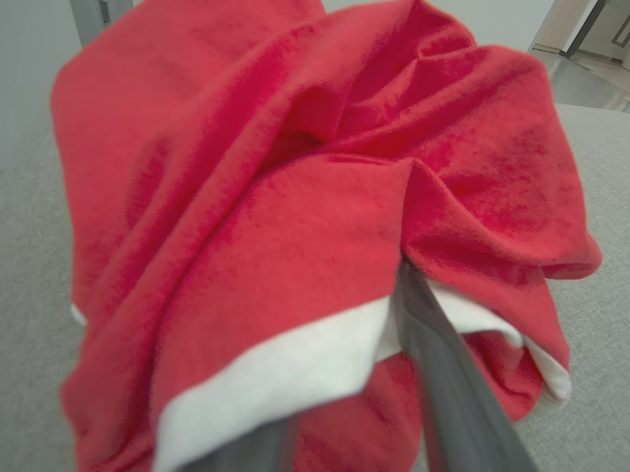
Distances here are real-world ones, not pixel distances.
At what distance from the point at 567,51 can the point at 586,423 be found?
410.7 centimetres

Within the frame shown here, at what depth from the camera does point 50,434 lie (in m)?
0.117

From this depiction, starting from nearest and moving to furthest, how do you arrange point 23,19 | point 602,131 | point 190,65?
point 190,65 < point 602,131 < point 23,19

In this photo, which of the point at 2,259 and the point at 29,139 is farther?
the point at 29,139

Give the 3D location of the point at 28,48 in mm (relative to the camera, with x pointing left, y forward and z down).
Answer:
(401, 469, -263)

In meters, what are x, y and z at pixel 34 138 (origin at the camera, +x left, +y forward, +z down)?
(0.205, 0.249, -0.071)

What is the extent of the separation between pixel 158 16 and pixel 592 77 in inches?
155.46

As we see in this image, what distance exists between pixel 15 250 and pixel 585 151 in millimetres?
480

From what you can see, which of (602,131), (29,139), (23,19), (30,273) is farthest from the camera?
(23,19)

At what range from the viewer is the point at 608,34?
2.649 m

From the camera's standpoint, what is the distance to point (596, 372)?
0.144 m

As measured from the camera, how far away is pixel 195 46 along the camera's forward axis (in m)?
0.116

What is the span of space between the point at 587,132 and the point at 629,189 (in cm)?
12.5

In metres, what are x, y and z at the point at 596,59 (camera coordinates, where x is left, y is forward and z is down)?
(-2.831, 2.877, -1.789)

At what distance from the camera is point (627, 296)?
180mm

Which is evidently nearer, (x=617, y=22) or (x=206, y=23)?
(x=206, y=23)

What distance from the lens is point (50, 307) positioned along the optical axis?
14.9 cm

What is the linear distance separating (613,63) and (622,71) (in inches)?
5.55

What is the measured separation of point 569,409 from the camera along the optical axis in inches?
5.12

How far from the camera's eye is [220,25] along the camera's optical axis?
0.119m

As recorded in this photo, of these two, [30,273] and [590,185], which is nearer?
[30,273]

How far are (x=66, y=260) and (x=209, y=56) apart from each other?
11.9 cm

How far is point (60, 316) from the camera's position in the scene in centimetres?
14.6
